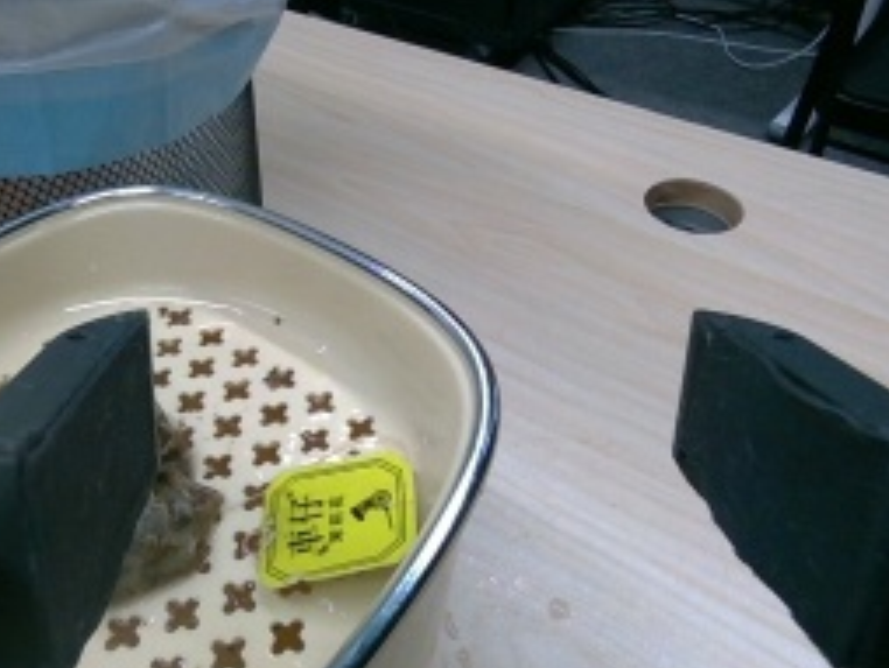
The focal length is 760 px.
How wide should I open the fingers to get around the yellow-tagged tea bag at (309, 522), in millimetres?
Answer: 31mm
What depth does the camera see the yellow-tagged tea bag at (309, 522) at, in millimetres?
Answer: It's roughly 154mm from the lens.
